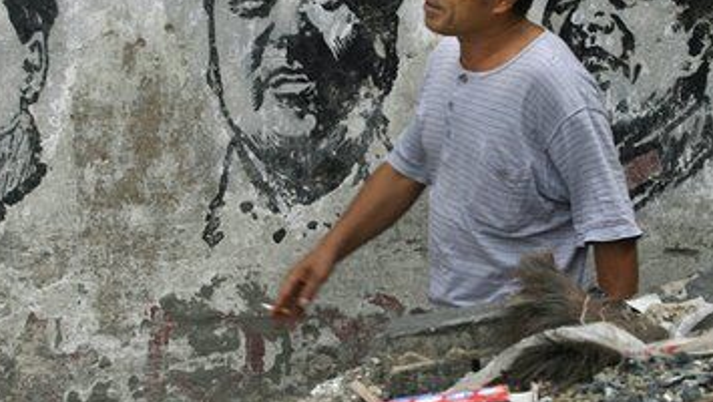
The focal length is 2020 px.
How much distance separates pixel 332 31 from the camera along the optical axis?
322 inches

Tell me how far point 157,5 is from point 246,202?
2.84 feet

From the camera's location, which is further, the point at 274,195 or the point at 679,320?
the point at 274,195

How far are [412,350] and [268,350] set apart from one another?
2707mm

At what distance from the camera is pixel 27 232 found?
27.0 feet

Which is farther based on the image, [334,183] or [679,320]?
[334,183]

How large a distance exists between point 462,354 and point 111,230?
121 inches

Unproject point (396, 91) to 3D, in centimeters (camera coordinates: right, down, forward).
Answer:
(16, -44, 817)

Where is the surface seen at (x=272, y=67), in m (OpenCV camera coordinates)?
(-0.34, -0.54, 8.20)

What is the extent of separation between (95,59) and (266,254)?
1.04m

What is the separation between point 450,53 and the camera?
598 cm

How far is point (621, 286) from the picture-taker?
5.70 metres

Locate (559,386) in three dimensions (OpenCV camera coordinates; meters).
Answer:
(0.51, 0.47, 5.08)

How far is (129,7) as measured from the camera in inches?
322

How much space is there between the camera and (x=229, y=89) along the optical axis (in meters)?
8.20

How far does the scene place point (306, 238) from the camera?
323 inches

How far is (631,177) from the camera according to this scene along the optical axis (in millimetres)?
8204

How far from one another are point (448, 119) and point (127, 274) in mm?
2661

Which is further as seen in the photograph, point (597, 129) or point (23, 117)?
point (23, 117)

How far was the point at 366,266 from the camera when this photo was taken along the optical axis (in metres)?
8.18

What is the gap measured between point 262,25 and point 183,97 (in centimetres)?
43
